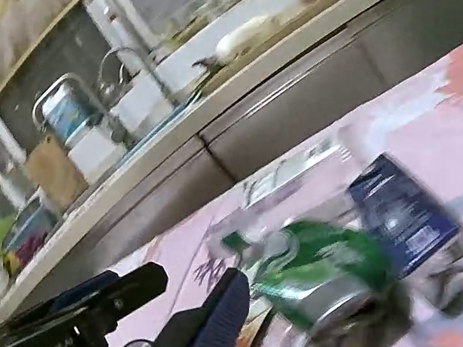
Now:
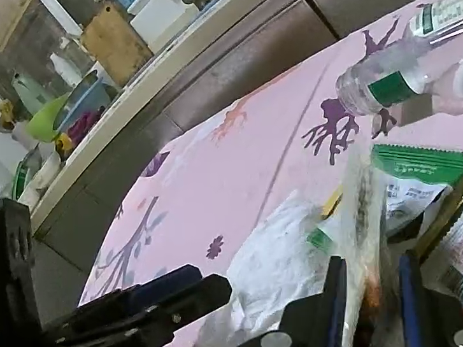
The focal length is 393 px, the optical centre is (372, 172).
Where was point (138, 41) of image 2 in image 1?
[75, 173]
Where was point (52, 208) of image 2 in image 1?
[4, 320]
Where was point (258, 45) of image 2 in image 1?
[171, 189]
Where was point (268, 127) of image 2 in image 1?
[174, 263]
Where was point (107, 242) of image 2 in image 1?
out of view
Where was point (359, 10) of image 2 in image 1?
[251, 157]
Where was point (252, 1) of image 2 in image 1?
[164, 152]
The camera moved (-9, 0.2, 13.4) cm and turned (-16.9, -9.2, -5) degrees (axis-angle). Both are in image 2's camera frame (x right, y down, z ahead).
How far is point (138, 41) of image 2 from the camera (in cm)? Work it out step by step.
Same point in image 1: (75, 173)
Lens distortion: too large to triangulate
Depth by eye ~ 107.5 cm
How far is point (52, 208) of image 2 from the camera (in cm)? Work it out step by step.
Same point in image 1: (4, 320)
Lens distortion: too large to triangulate
Depth by eye ~ 84.3 cm
